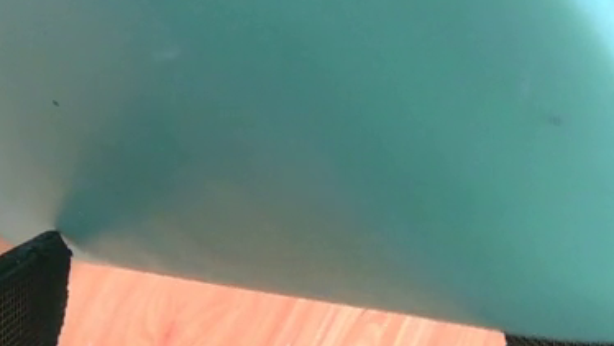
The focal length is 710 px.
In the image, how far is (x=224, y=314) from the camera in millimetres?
302

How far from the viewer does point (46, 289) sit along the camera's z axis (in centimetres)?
13.2

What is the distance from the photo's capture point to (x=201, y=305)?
0.974 feet

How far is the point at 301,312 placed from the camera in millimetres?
321

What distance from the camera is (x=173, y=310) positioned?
0.954 ft
